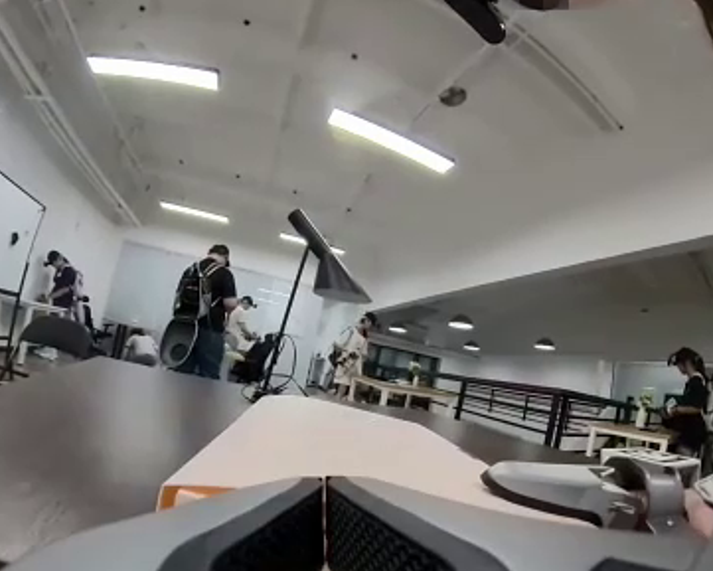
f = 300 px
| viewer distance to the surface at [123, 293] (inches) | 195 |
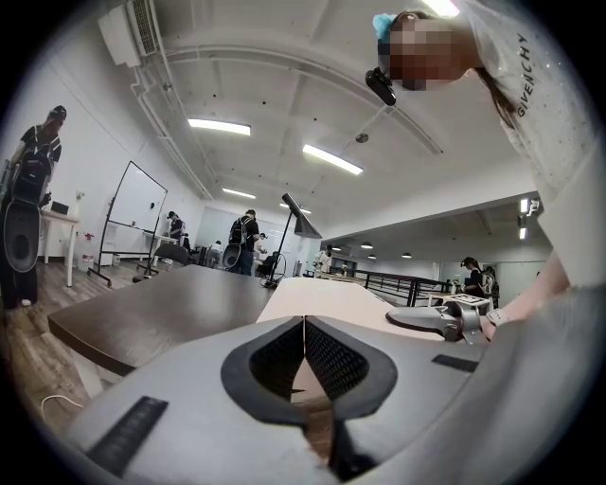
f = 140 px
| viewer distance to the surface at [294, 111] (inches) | 91 |
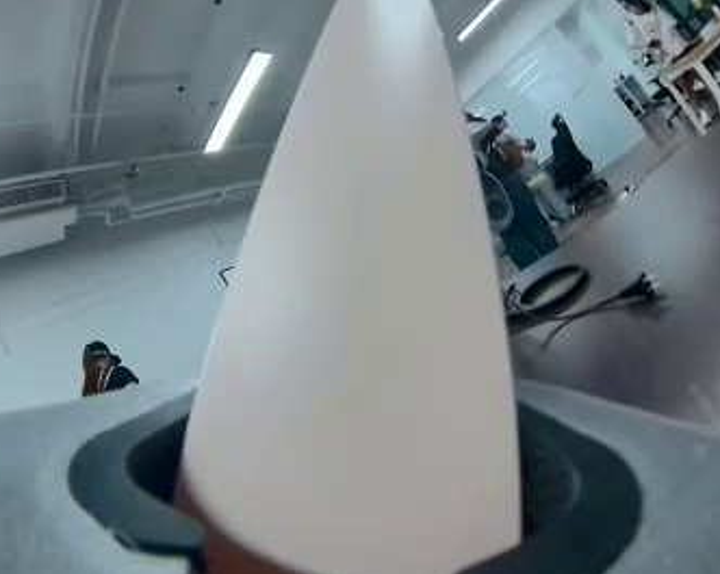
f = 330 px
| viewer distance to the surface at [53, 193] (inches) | 86 |
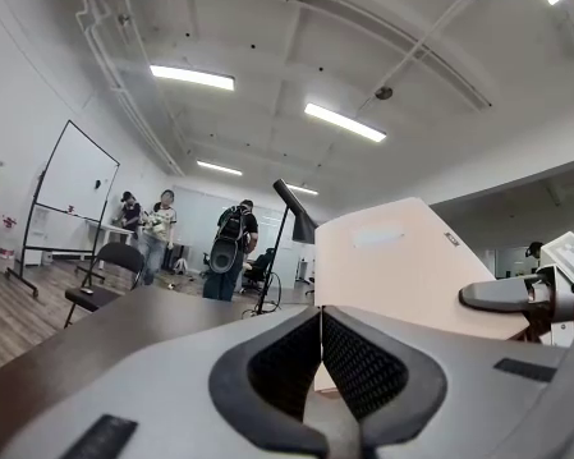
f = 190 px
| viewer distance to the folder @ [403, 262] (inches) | 11 |
